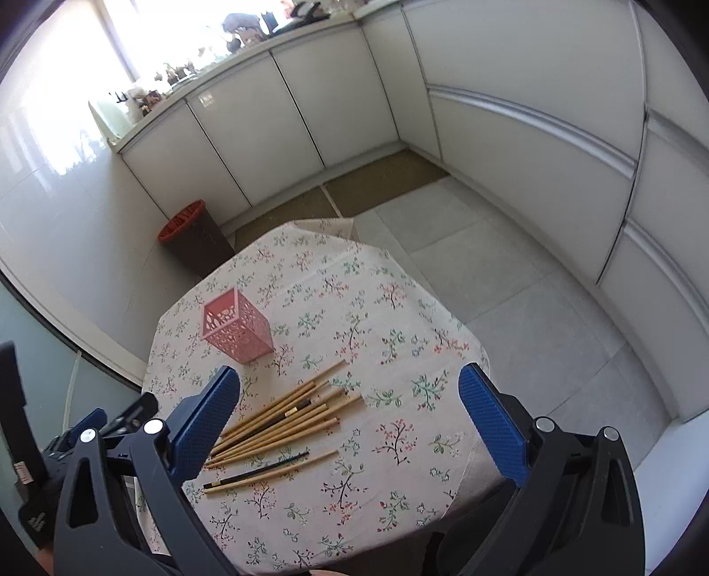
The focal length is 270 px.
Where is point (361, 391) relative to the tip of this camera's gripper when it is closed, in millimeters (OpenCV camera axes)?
(14, 93, 214)

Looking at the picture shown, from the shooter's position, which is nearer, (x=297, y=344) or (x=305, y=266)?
(x=297, y=344)

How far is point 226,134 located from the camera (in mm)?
957

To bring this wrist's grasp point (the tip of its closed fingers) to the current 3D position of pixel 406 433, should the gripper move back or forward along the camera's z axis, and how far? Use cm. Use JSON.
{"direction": "forward", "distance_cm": 16.0}

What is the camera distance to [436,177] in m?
1.044

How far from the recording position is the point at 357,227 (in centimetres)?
100.2

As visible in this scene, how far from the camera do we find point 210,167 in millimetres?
1035

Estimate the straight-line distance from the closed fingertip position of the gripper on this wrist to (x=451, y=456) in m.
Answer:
0.223

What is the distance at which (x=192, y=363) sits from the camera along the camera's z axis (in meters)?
0.479

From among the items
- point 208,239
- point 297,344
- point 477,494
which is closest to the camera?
point 477,494

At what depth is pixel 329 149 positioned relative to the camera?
1172 mm

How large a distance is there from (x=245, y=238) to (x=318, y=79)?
82.3cm

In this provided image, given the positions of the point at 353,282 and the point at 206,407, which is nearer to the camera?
the point at 206,407

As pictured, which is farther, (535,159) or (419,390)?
(535,159)

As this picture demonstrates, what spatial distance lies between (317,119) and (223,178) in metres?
0.506

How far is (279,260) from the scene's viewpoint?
573 millimetres

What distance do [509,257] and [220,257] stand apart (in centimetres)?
111.8

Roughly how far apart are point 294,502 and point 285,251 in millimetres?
483

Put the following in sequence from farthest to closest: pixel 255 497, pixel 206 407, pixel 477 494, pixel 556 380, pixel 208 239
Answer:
pixel 208 239, pixel 556 380, pixel 255 497, pixel 477 494, pixel 206 407

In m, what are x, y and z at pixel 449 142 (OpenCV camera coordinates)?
(0.353, -0.534, 0.817)

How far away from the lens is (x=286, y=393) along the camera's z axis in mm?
372

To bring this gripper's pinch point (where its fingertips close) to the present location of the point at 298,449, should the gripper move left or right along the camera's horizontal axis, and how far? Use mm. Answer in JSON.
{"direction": "left", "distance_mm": 70}

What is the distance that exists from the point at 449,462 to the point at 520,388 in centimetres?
35.3

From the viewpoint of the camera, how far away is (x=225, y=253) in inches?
44.85

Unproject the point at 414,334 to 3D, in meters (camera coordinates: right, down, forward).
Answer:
(0.088, 0.057, 0.366)

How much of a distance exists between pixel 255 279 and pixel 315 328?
21.6cm

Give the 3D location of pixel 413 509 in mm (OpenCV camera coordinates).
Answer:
(70, 242, 228)
